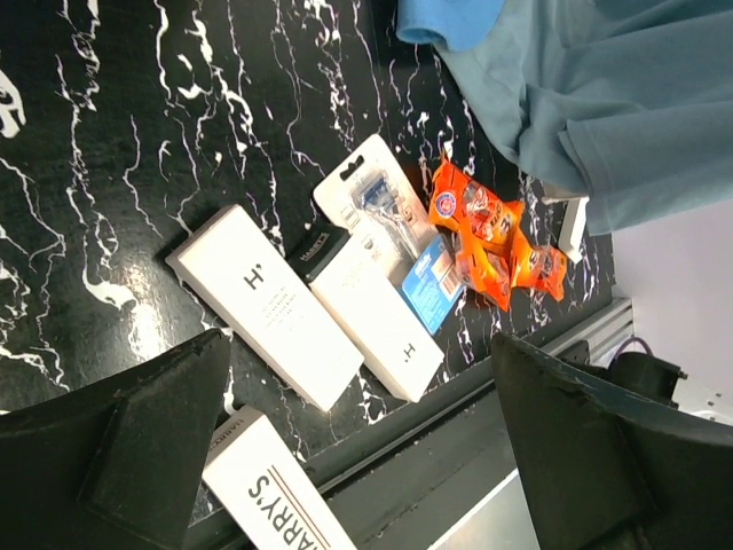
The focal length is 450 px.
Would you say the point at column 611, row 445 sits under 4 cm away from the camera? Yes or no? no
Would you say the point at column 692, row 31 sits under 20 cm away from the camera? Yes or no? no
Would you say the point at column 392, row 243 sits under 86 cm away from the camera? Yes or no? yes
